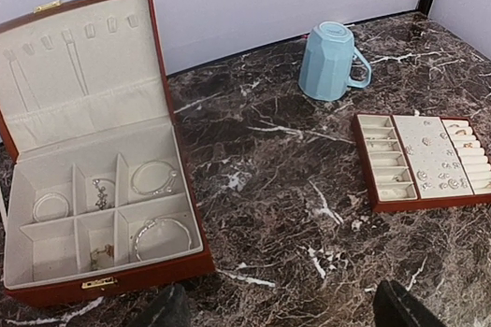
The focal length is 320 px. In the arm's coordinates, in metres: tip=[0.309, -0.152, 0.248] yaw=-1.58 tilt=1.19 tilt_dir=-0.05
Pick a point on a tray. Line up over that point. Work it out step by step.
Tray: at (431, 205)
Spot straight below the gripper: below the image
Gap right in the image ≈ 0.217 m
Gap up in the image ≈ 0.168 m
Image right, in the arm's axes = (cos(yaw), sin(yaw)) = (cos(-1.58), sin(-1.58)) = (-0.009, -1.000)
Image up, in the arm's axes = (-sin(yaw), cos(yaw)) = (1.000, -0.009)
Move = gap right · image right + gap up · image up = 0.217 · (-0.009, -1.000) + 0.168 · (1.000, -0.009) = (0.166, -0.219) m
Target = tip + move = (0.309, -0.152) + (0.166, -0.219) = (0.475, -0.371) m
Length of the move = √(0.166² + (-0.219)²) = 0.275 m
Already lined up (within 0.02 m)? 0.275 ≥ 0.02, so no
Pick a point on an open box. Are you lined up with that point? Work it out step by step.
Open box: at (106, 279)
Spot straight below the gripper: below the image
Gap right in the image ≈ -0.150 m
Gap up in the image ≈ 0.050 m
Image right, in the arm's axes = (cos(yaw), sin(yaw)) = (cos(-1.58), sin(-1.58)) = (-0.009, -1.000)
Image up, in the arm's axes = (-sin(yaw), cos(yaw)) = (1.000, -0.009)
Move = gap right · image right + gap up · image up = -0.150 · (-0.009, -1.000) + 0.050 · (1.000, -0.009) = (0.051, 0.150) m
Target = tip + move = (0.309, -0.152) + (0.051, 0.150) = (0.360, -0.002) m
Length of the move = √(0.051² + 0.150²) = 0.158 m
Lined up (within 0.02 m)? 0.158 ≥ 0.02, so no
